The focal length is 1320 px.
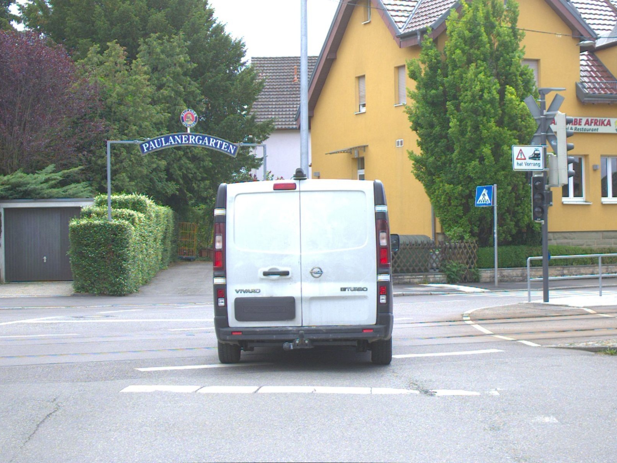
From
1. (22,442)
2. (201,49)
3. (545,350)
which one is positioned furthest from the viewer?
(201,49)

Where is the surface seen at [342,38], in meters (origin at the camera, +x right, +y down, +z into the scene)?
(1.21, -6.93, 47.64)

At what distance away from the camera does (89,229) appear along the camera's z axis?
33.8m

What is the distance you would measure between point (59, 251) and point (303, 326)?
2716cm

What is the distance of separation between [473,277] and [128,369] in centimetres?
2712

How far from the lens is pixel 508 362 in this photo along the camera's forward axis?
48.0 ft

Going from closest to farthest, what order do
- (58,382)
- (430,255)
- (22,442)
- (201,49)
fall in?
(22,442)
(58,382)
(430,255)
(201,49)

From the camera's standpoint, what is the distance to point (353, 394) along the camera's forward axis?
11666 millimetres

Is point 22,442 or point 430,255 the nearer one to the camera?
point 22,442

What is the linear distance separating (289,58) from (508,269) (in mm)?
43713

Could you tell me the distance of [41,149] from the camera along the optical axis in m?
40.4

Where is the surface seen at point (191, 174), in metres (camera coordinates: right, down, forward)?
(-4.39, -2.14, 49.72)

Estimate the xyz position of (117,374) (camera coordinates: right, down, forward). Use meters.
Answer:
(-1.92, 1.42, 13.27)

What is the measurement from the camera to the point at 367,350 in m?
13.1

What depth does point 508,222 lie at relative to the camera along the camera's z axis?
3806 cm

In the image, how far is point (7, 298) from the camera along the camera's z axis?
3242cm

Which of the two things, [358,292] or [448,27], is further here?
[448,27]

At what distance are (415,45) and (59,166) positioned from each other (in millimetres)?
12636

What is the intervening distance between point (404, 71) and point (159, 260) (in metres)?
11.3

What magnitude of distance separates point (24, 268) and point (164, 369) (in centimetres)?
2634

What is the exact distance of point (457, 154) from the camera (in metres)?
40.1

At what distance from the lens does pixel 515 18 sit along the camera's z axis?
41219mm

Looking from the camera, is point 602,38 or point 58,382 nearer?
point 58,382
